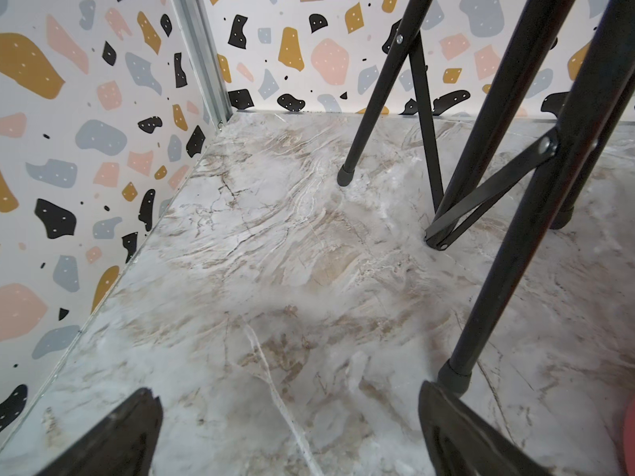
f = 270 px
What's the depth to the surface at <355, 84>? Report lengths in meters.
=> 0.429
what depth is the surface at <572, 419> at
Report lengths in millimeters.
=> 192
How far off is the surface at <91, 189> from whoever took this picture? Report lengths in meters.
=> 0.280
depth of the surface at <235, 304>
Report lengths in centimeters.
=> 24.2
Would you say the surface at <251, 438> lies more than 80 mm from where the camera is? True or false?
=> True
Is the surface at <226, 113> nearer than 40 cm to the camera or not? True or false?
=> False
